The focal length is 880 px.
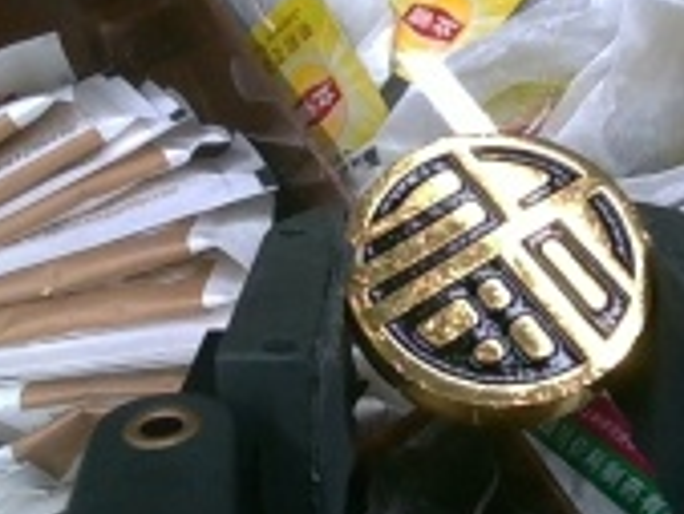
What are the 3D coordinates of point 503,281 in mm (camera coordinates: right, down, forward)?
(17, 2, 90)

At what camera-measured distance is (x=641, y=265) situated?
8.8 centimetres

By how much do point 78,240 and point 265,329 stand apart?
0.084 m

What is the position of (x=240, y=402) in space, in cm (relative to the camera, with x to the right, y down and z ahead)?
(-0.8, 1.2, 7.3)

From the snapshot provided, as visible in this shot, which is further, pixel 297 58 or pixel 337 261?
pixel 297 58

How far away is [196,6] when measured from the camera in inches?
6.40

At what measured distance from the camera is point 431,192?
0.096 metres

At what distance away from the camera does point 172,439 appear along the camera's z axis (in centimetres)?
6.8

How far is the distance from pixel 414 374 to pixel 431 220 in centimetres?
1.8

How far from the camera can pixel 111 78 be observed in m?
0.183

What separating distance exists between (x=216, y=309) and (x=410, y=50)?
0.062 meters

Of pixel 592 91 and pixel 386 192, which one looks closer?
pixel 386 192

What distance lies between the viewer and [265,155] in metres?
0.157

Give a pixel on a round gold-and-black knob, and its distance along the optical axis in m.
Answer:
[495, 277], 0.091 m

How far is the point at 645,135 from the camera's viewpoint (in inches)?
5.71

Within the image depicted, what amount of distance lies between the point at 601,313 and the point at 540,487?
0.037 meters

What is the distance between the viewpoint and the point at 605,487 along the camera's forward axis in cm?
11.6

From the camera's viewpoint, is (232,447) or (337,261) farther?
(337,261)
